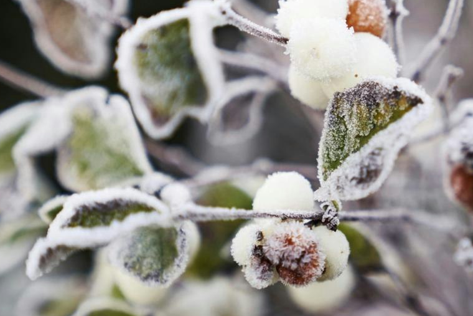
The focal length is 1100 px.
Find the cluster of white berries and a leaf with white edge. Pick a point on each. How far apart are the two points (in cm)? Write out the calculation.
Cluster of white berries: pixel (333, 37), depth ≈ 17.4 cm
Leaf with white edge: pixel (93, 224), depth ≈ 17.3 cm
Difference across the image ≈ 4.8 cm
Depth difference = 17.4 - 17.3 = 0.1 cm
Total distance = √(difference across the image² + depth difference²) = √(4.8² + 0.1²) = 4.8 cm
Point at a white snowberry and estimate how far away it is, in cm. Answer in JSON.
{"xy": [322, 48], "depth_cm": 17.3}
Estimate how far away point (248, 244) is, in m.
0.18
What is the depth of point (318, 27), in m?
0.17
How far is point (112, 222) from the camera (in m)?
0.17
